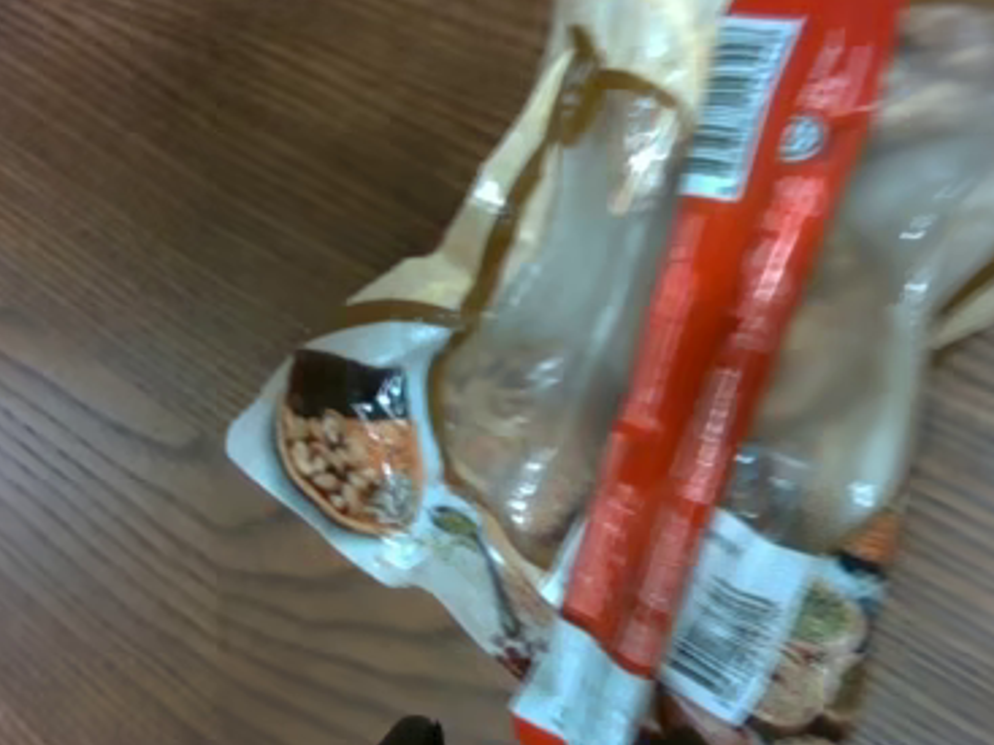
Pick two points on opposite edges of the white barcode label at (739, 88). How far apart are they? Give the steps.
Actual size ≈ 3.2 cm
Edges: (703, 197), (762, 20)
Apparent size = √((762 - 703)² + (197 - 20)²) = 187 px
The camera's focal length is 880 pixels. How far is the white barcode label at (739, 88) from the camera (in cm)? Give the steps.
Distance = focal length × actual size / apparent size = 880 × 3.2 / 187 = 15.1 cm
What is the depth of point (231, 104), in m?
0.245
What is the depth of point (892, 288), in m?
0.157
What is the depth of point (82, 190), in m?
0.269
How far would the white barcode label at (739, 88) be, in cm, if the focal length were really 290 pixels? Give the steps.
Distance = focal length × actual size / apparent size = 290 × 3.2 / 187 = 5.0 cm
